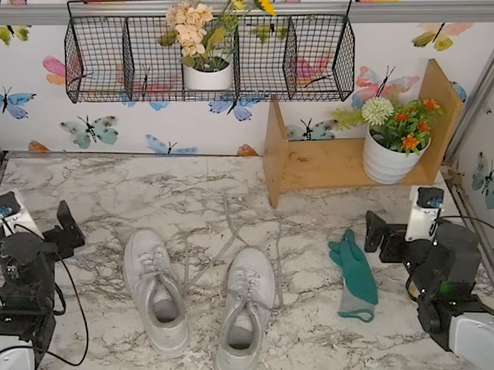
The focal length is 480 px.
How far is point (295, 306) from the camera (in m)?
0.967
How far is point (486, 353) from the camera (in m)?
0.570
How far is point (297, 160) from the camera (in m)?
1.122
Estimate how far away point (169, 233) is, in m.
1.077
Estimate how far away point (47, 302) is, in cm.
67.7
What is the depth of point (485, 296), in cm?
98.0
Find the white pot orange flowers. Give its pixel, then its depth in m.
(396, 134), 0.999 m
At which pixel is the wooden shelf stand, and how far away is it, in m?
(292, 165), 1.130 m
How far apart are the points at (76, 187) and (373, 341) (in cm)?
75.0
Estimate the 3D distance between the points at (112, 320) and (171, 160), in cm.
45.9
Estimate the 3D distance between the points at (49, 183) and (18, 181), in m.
0.079
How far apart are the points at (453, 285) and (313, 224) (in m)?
0.435
